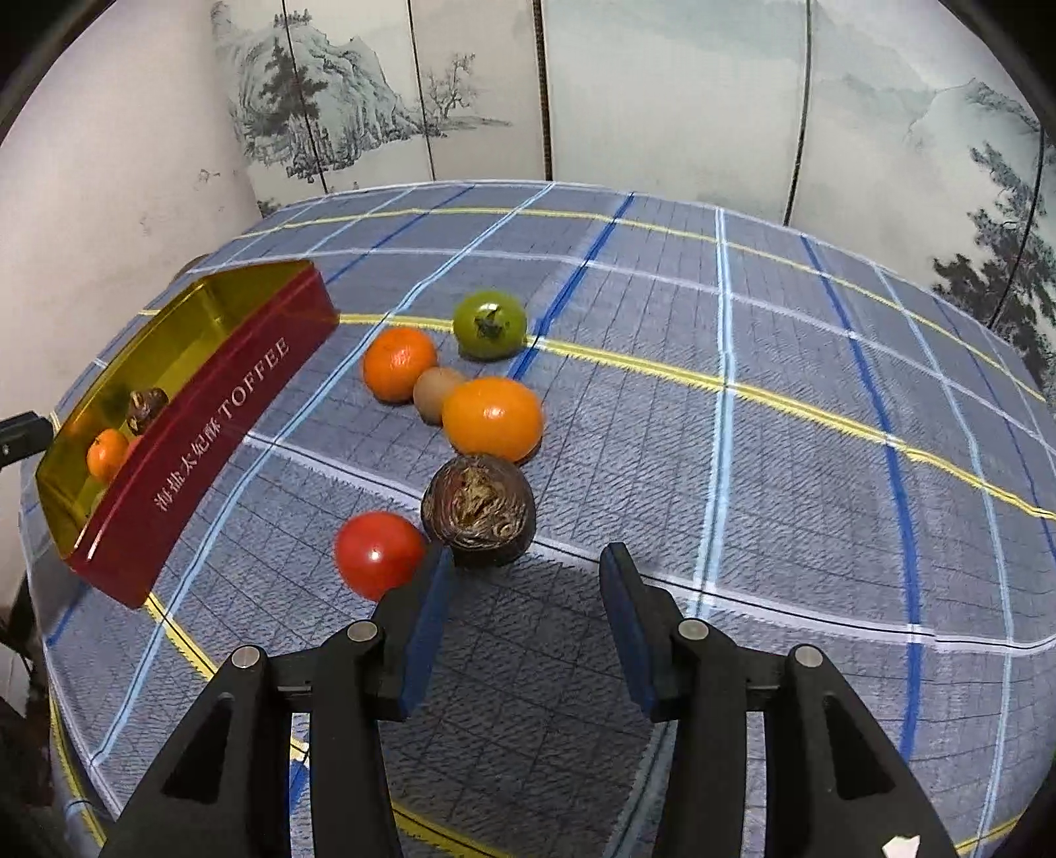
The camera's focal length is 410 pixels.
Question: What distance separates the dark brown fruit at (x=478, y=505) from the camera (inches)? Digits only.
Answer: 5.1

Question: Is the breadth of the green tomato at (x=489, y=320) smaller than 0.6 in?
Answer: No.

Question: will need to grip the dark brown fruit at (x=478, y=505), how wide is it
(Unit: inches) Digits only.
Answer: 1.5

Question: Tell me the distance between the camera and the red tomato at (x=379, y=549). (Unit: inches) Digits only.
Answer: 4.6

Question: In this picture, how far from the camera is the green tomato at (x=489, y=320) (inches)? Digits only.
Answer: 7.4

